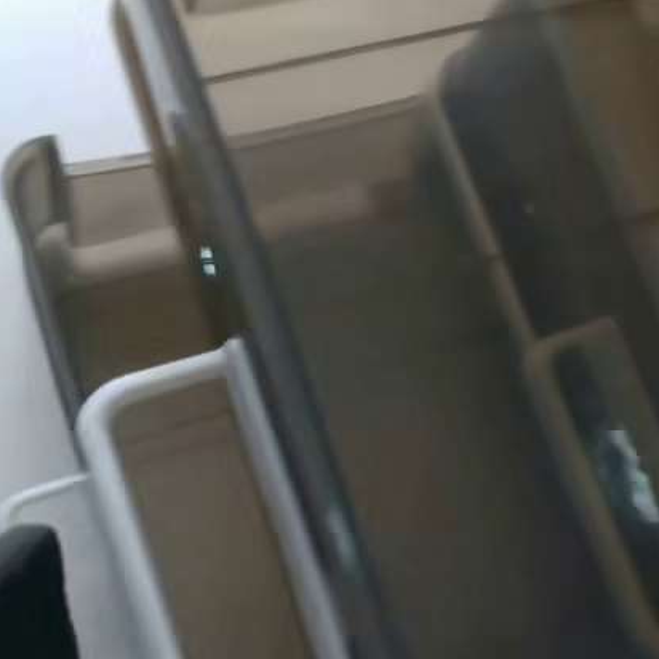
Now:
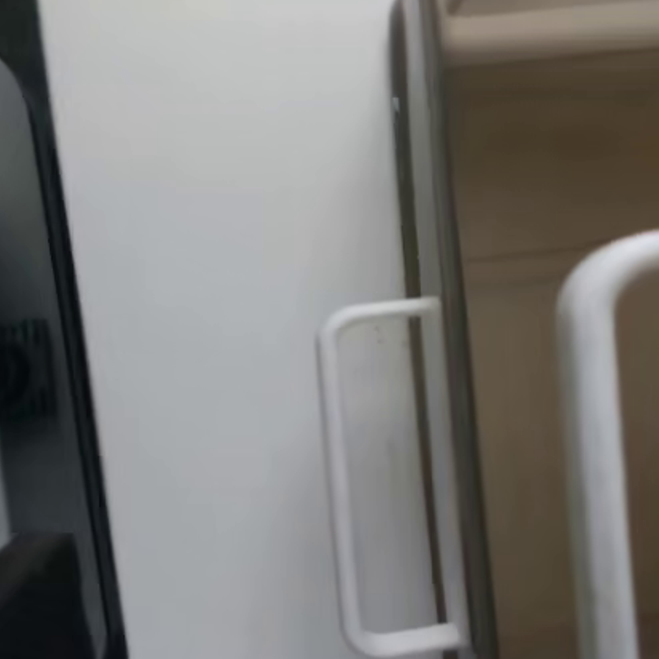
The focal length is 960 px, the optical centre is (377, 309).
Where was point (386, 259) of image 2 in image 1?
[60, 457]
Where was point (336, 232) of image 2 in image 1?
[12, 443]
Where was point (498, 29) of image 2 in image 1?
[123, 258]
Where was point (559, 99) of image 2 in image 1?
[184, 303]
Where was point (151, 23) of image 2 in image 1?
out of view
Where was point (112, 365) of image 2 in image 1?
out of view
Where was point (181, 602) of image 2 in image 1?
out of view
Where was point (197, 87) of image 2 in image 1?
out of view
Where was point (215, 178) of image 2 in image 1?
out of view
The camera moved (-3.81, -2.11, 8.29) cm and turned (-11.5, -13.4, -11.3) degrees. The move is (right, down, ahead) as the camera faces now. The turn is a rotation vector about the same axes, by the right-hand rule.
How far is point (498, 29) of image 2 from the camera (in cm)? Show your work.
Match in image 1: (123, 258)
Lens distortion: small
Corrected for the turn = (123, 258) rotated by (11.5, 13.4, 11.3) degrees = (382, 38)
Disparity in x = 382 - 498 = -116 px
Pixels from centre = 382 - 377 = 5 px
Depth = (focal length × move right - pixels from centre × move ahead) / disparity = (960 × (-3.81) - 5 × 8.29) / (-116) = (-3657.6 - 41.45) / (-116) = -3699.05 / (-116) = 31.9 cm
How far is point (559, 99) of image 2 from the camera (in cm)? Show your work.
Match in image 1: (184, 303)
Lens distortion: small
Corrected for the turn = (184, 303) rotated by (11.5, 13.4, 11.3) degrees = (433, 94)
Disparity in x = 433 - 559 = -126 px
Pixels from centre = 433 - 377 = 56 px
Depth = (focal length × move right - pixels from centre × move ahead) / disparity = (960 × (-3.81) - 56 × 8.29) / (-126) = (-3657.6 - 464.24) / (-126) = -4121.84 / (-126) = 32.7 cm
